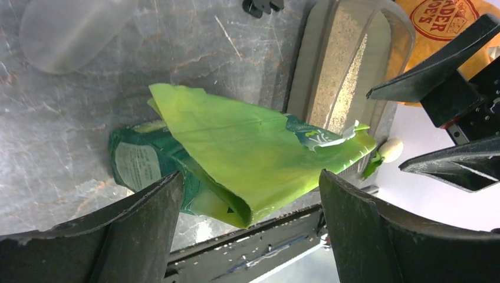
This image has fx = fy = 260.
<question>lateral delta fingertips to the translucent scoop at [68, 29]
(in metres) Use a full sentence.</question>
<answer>To be in line with the translucent scoop at [68, 29], the fingertips should slide 0.165 m left.</answer>
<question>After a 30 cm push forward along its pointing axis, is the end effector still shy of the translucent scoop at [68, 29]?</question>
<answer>No.</answer>
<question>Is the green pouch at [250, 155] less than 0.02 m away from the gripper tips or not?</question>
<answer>No.</answer>
